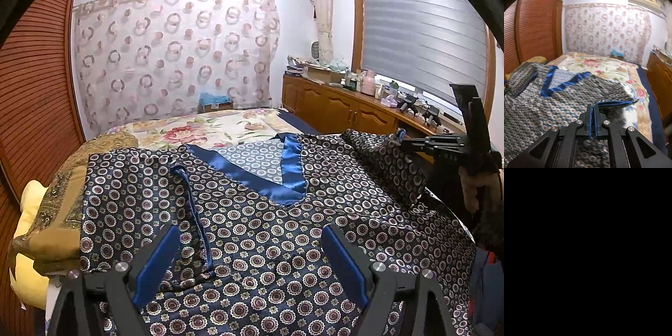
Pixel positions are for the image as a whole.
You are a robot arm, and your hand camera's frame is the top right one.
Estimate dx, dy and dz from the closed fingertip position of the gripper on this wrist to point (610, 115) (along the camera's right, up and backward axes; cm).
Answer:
(5.4, -5.0, -7.3)

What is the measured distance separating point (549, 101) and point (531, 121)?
9.0cm

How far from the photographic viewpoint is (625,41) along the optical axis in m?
1.536

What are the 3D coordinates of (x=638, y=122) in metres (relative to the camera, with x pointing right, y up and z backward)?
(0.336, -0.262, -0.407)

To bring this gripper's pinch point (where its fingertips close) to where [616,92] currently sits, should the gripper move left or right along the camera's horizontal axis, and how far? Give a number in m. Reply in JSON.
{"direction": "right", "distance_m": 0.090}

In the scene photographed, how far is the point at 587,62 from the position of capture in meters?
1.160

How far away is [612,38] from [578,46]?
3.067ft

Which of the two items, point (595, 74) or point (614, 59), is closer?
point (595, 74)

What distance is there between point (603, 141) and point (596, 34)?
204.7 cm

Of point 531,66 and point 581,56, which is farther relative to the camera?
point 581,56

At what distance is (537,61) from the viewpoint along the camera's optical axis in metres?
0.428

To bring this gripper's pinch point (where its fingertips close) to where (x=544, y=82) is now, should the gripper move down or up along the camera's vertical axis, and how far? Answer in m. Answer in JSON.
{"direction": "up", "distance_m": 0.044}

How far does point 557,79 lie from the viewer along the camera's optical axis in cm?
33.2

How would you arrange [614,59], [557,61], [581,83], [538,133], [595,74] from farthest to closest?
[614,59] → [557,61] → [595,74] → [581,83] → [538,133]

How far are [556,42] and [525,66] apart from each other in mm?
1084

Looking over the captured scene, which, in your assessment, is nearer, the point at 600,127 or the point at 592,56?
the point at 600,127

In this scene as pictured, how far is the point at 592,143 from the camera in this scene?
13.9 cm

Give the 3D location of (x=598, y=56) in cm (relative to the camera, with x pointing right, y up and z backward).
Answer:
(18.1, 48.6, -135.2)

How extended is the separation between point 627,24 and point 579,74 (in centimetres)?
187.4

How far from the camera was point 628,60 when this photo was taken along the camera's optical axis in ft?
5.777

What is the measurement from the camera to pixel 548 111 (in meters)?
0.203

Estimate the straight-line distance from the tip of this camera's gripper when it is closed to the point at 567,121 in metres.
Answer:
0.104

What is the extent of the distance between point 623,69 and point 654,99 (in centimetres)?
58.8

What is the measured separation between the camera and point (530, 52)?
2.555ft

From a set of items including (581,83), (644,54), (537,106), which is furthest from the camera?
(644,54)

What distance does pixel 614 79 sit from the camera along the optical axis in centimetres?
82.1

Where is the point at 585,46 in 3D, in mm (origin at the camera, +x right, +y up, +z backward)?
(-73, 990, -1958)
